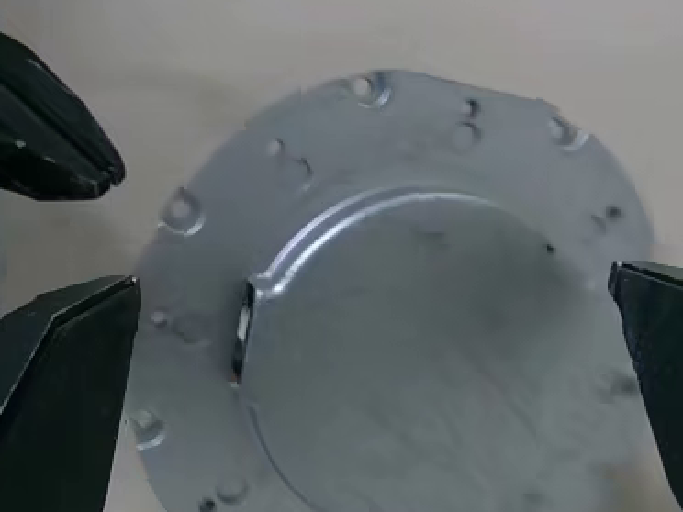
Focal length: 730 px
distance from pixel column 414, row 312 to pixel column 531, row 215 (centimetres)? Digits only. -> 2.3
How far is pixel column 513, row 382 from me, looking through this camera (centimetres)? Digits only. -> 10.6
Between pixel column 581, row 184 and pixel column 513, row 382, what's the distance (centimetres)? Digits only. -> 3.1
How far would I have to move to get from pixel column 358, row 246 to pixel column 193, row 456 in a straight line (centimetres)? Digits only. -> 3.8
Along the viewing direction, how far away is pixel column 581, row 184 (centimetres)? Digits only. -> 10.9
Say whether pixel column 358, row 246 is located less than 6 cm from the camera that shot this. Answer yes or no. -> No
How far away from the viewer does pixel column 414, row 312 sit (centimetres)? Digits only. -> 10.4
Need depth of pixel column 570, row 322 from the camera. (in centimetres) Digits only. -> 10.7
